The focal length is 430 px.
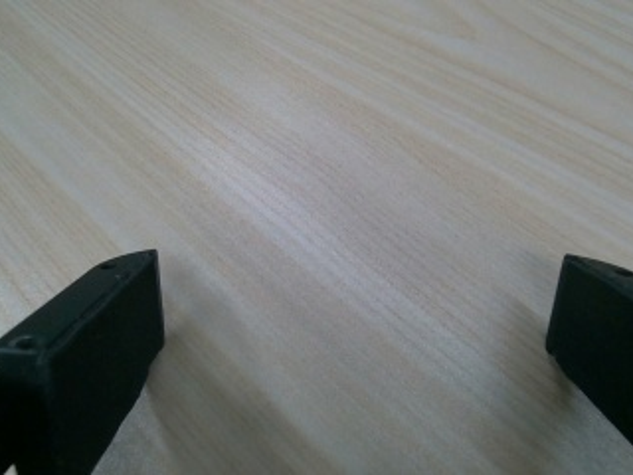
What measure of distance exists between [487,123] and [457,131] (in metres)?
0.01

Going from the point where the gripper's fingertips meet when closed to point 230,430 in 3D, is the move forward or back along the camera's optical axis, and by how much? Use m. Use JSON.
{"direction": "back", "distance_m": 0.020}

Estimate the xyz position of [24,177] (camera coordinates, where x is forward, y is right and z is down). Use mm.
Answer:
(121, -83, -17)

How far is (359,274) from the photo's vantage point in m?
0.11

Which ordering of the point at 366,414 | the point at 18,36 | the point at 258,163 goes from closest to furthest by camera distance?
the point at 366,414 < the point at 258,163 < the point at 18,36

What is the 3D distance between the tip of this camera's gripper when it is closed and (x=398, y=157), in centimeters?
3.6

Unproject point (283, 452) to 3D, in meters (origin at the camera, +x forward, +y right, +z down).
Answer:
(0.090, -0.007, 0.045)

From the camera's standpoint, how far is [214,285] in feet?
0.35

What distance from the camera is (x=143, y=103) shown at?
0.439ft

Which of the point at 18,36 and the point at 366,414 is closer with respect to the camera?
the point at 366,414

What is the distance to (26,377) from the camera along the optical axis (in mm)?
52

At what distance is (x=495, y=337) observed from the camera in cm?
10.2

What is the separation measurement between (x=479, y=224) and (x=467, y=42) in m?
0.07

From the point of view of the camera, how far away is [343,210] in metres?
0.12

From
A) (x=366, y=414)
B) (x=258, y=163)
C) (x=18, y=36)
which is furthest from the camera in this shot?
(x=18, y=36)

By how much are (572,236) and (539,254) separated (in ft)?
0.04

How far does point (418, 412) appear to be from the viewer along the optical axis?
0.09 meters

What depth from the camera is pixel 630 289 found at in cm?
6.9

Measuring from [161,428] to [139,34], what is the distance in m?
0.13

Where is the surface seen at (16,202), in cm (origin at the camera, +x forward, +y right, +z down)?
(11.7, -8.3, -1.0)

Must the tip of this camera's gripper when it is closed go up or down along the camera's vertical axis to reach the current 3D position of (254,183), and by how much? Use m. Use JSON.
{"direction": "up", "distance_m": 0.022}

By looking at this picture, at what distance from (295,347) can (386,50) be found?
104 mm

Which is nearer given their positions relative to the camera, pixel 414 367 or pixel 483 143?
pixel 414 367

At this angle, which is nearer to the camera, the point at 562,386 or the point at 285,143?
the point at 562,386

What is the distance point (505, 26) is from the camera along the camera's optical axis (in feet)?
0.50

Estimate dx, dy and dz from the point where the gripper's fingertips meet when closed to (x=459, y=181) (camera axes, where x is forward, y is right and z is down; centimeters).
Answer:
(0.9, 3.3, -2.2)

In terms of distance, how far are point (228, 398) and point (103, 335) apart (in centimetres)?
4.0
